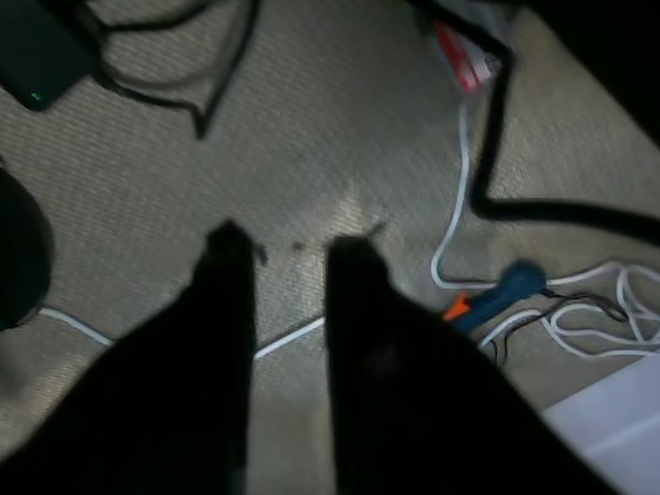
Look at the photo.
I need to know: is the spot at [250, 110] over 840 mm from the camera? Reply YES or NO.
NO.
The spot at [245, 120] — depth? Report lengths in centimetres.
Around 54.9 cm.
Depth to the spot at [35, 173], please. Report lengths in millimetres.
Around 535 mm.
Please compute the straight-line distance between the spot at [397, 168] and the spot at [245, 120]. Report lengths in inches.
Around 5.7 in.
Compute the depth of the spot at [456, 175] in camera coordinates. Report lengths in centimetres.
Around 62.9 cm.
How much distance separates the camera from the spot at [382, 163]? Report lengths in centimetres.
Around 60.5 cm.
